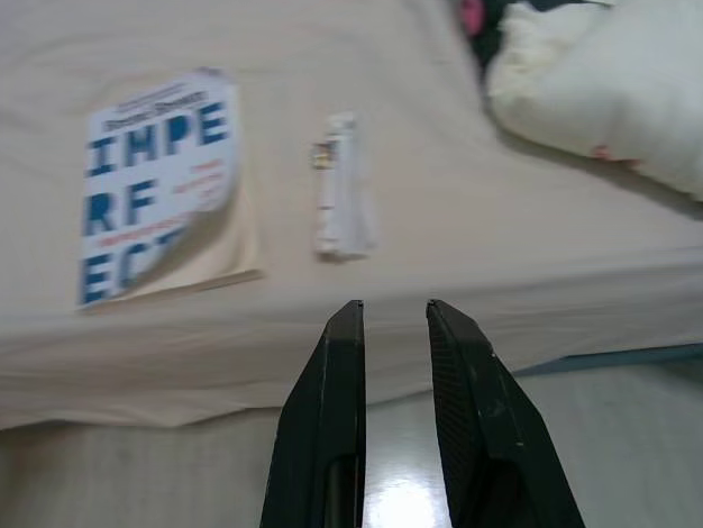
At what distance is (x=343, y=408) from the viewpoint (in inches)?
2.84

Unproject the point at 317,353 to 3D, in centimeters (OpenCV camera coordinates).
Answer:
(-0.6, 1.7, 8.5)

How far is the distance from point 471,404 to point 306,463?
27 millimetres

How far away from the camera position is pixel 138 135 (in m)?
0.253

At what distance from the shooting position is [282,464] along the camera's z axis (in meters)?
0.066

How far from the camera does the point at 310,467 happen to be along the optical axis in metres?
0.065

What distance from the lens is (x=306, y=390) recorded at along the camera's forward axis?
0.077 metres

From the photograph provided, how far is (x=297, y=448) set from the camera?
0.068 meters

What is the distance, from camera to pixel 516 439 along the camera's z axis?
6.7 centimetres

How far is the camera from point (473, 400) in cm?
7.3

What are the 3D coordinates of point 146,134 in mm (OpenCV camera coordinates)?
(-114, -72, 252)

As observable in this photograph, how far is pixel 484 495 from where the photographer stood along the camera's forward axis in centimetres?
7.1

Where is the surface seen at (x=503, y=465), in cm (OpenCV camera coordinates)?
(2.2, 2.9, 6.5)
